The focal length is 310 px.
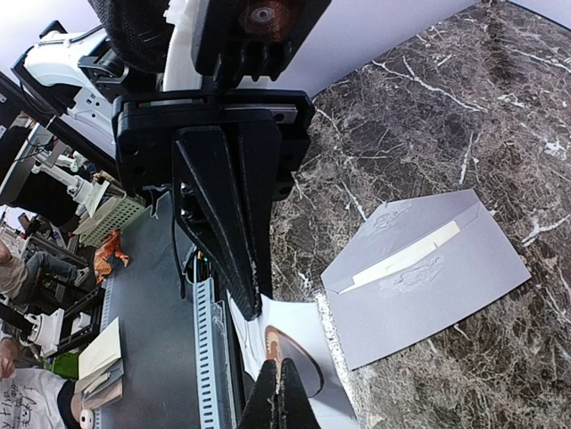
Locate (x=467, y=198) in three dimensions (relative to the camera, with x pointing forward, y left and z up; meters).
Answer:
(0.314, -0.227, 0.019)

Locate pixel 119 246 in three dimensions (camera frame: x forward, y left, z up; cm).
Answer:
(78.0, 44.1, -8.7)

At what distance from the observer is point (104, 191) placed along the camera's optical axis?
738 mm

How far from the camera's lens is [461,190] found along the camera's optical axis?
324 millimetres

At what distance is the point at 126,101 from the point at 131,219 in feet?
2.584

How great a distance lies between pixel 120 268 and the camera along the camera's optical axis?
73.1 centimetres

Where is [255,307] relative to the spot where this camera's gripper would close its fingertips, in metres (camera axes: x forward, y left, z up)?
(0.019, 0.008, 0.017)

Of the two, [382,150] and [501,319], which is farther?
[382,150]

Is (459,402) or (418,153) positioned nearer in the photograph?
(459,402)

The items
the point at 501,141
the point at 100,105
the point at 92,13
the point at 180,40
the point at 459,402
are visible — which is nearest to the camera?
the point at 180,40

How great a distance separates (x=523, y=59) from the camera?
339 millimetres

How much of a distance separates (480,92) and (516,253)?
26.0 centimetres

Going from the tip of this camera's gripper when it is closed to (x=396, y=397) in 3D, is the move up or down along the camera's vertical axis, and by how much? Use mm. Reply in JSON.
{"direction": "down", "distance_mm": 133}

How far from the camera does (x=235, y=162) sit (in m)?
0.123

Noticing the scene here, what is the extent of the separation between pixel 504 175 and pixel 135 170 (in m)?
0.380

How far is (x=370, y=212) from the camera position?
392 millimetres

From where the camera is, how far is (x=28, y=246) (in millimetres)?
2285

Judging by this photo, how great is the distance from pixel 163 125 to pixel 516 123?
42.5 cm

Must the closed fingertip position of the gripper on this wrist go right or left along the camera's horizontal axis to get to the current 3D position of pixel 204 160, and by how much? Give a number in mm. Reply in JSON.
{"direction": "left", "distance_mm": 29}

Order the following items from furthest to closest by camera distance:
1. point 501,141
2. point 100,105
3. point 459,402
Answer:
point 100,105
point 501,141
point 459,402

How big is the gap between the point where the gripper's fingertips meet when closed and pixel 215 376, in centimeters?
36.2

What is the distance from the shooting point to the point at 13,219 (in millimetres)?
2546

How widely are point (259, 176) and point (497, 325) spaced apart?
0.278 m

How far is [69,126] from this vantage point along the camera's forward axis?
60.0 centimetres

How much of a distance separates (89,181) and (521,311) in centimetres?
143.6

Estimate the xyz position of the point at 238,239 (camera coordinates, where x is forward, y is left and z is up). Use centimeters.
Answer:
(11.5, 1.5, -0.9)

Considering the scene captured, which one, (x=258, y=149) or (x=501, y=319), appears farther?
(x=501, y=319)
